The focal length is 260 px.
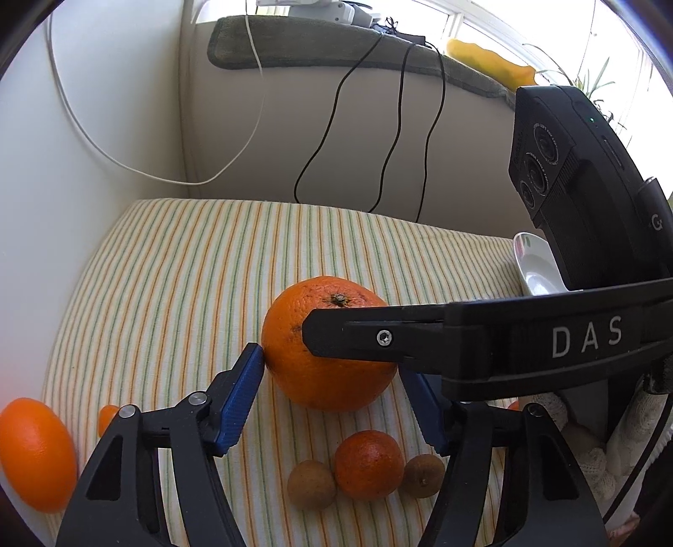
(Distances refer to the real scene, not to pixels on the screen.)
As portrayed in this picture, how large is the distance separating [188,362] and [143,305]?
0.186 feet

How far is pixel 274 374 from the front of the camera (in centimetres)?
11.4

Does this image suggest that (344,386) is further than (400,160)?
No

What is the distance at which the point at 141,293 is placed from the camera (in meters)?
0.150

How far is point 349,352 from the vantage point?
85mm

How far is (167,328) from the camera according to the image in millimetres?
141

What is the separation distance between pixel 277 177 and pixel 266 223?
17.6 cm

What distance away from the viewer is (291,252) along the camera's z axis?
0.201m

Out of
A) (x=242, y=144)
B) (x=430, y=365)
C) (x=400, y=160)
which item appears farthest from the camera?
(x=400, y=160)

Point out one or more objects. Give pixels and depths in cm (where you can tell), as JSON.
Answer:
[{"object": "tiny orange fruit", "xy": [107, 419]}, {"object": "white bowl", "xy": [536, 269], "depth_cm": 25.3}, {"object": "striped cloth", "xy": [202, 269], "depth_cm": 17.4}, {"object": "large orange", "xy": [328, 383], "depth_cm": 10.2}, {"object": "small mandarin", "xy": [369, 464], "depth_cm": 9.3}]

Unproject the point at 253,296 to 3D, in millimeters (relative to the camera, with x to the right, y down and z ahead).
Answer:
(-53, 11, 170)

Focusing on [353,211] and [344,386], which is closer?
[344,386]

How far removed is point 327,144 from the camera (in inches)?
12.67

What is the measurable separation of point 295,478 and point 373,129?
14.68 inches

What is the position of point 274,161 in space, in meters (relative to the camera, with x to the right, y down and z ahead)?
(-0.082, -0.169, 0.336)

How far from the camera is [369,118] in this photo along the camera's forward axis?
0.964 ft

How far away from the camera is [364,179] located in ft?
1.208

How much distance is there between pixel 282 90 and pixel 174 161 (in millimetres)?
185
